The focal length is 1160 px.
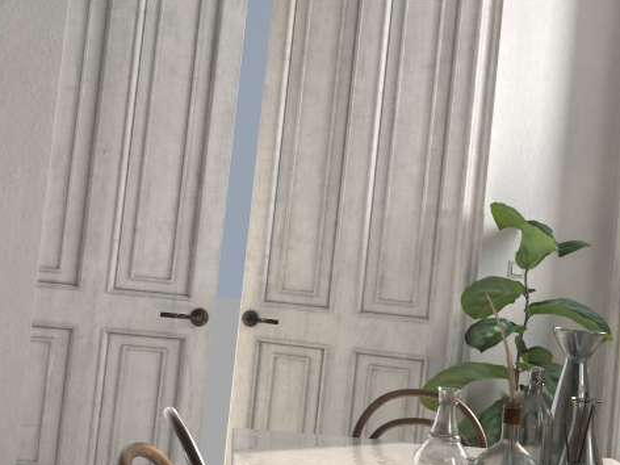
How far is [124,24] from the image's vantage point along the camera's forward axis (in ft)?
17.4

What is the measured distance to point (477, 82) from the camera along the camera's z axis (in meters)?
5.38

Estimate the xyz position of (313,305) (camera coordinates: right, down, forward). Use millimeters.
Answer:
(18, 349, 5598)

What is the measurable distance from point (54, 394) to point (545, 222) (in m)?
2.36

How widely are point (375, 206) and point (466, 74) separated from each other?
761 millimetres

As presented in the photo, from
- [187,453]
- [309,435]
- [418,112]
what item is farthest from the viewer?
[418,112]

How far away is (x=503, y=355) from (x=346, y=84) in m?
1.50

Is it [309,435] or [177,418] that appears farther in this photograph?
[309,435]

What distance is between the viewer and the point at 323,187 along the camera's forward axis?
5.62 meters

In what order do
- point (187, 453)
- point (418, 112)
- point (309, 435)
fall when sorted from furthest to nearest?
1. point (418, 112)
2. point (309, 435)
3. point (187, 453)

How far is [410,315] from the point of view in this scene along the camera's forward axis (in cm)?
543

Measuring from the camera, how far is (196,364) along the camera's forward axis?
17.3 feet

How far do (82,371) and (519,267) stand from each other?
6.52 ft

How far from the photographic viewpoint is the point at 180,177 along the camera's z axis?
533 cm

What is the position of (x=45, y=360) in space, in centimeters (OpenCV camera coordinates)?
(-117, 57, 526)

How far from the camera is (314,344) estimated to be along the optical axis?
18.2ft

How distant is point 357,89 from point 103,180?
4.18 feet

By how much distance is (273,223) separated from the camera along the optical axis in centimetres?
569

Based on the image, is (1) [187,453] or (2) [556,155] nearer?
(1) [187,453]

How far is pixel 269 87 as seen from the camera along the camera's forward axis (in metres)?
5.73

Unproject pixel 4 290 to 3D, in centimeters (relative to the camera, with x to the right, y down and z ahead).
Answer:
(-134, 26, 522)

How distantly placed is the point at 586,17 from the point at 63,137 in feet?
8.14
